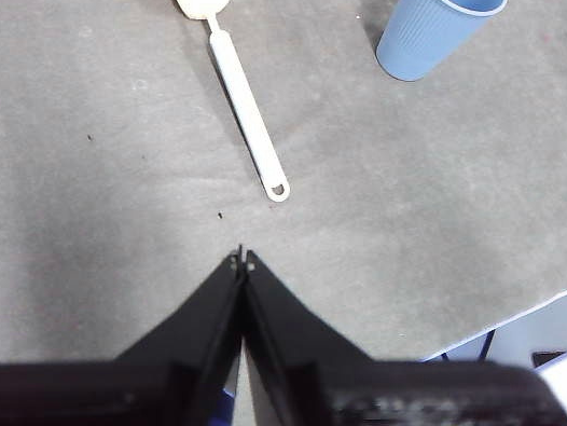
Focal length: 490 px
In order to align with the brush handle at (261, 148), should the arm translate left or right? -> right
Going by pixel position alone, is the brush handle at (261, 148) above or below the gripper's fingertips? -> above
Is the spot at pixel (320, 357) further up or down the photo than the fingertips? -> down
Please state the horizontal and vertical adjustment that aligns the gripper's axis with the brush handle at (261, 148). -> 1.6 cm to the right and 5.5 cm down
